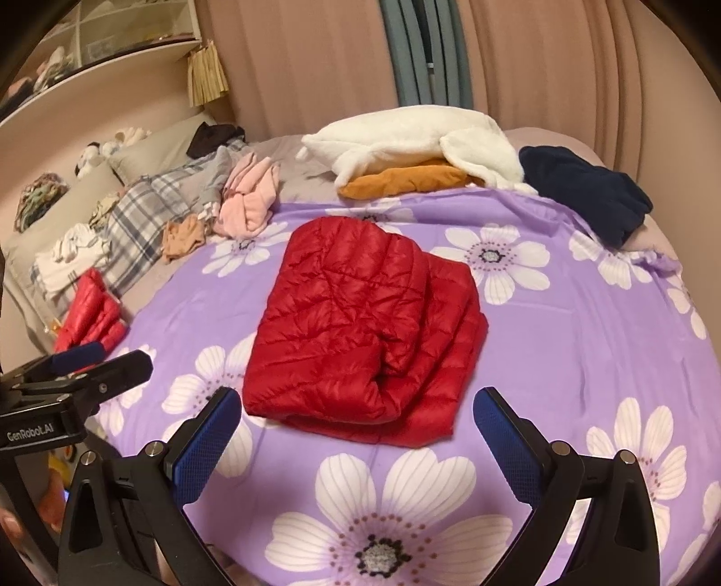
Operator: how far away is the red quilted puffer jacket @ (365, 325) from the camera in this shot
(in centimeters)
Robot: 25.7 cm
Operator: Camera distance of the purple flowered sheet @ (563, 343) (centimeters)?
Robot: 29.2 cm
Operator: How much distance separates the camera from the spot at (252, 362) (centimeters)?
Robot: 27.6 cm
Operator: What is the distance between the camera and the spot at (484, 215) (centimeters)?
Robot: 50.7 cm
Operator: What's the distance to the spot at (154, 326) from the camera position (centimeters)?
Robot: 48.8 cm
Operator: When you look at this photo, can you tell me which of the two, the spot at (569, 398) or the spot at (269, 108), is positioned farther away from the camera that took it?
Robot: the spot at (269, 108)
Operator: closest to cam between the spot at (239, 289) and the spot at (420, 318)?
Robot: the spot at (420, 318)
